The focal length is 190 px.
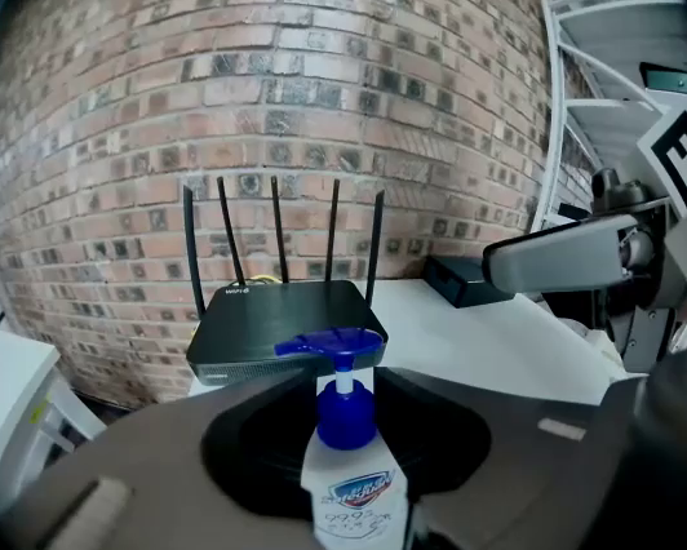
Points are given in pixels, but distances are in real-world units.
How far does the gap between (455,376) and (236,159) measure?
1.661 ft

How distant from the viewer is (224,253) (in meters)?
0.376

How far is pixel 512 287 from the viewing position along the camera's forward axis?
7.7cm

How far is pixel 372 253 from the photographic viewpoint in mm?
307

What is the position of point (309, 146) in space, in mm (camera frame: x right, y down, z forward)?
(-65, -241, 325)

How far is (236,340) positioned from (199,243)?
26.8 cm

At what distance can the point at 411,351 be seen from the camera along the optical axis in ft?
0.902

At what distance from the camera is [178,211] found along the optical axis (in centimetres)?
31.4

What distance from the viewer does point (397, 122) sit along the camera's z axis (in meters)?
0.332

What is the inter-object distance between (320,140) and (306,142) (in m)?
0.027

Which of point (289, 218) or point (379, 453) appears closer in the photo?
point (379, 453)

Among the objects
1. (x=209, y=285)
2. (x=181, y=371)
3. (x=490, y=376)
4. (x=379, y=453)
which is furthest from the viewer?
(x=181, y=371)

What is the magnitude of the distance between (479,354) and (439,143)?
0.441 m

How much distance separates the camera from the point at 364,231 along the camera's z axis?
426 millimetres

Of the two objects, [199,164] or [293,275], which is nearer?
[199,164]

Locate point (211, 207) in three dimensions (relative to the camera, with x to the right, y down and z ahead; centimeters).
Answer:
(-25.9, -13.3, 33.0)

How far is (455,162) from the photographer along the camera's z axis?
393 mm

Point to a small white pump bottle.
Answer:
(350, 497)
